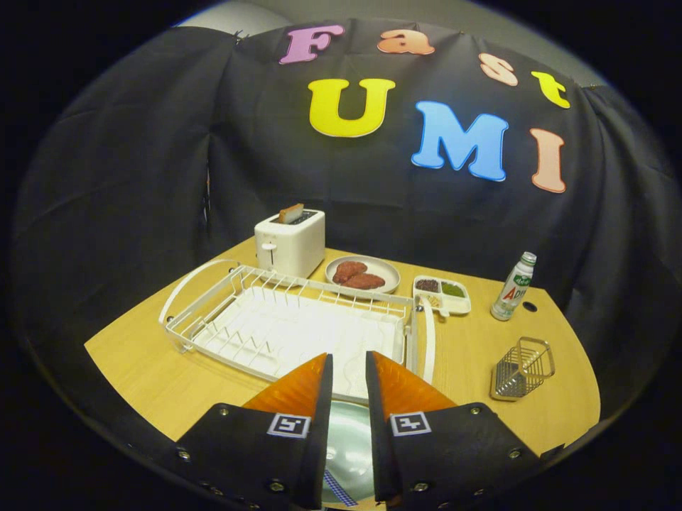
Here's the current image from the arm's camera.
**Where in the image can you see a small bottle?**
(514, 287)

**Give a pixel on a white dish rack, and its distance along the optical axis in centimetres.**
(198, 306), 38.0 cm

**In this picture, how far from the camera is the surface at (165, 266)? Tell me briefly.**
Approximately 76.6 cm.

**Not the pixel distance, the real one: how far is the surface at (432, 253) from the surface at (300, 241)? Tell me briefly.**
Just about 52.5 cm.

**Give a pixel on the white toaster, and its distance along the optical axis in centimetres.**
(289, 241), 49.9 cm

